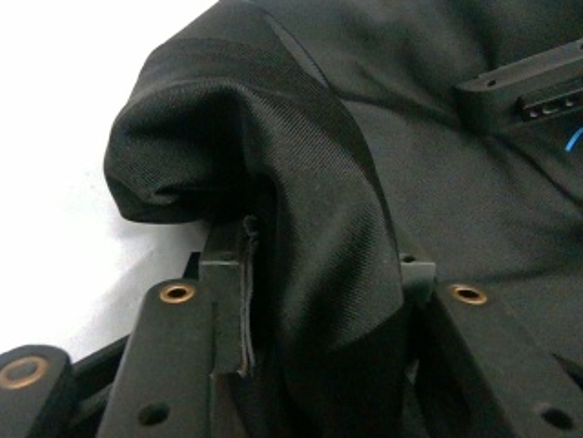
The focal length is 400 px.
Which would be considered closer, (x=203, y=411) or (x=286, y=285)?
(x=203, y=411)

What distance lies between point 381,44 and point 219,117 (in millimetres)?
136

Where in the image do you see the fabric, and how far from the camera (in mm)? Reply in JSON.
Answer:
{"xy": [314, 183], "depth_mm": 70}

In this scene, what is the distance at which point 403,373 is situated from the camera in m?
0.073

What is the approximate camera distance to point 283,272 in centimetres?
7.1

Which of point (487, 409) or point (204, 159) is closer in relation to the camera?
point (487, 409)

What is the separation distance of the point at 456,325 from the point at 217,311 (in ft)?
0.128

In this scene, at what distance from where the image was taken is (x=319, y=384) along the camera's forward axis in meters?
0.073

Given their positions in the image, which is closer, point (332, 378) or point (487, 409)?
point (487, 409)

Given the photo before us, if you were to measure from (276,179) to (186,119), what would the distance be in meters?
0.022

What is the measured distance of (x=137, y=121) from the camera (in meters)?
0.074

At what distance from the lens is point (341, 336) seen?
70 millimetres

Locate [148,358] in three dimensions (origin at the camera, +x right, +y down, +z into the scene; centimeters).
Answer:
(-2.0, 1.9, 5.3)

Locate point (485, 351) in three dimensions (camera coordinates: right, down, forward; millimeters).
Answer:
(28, 19, 59)

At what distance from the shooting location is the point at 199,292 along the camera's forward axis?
2.69 inches

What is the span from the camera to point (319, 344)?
2.79 inches

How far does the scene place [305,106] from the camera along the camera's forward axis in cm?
7.3

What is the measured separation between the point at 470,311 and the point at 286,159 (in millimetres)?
40
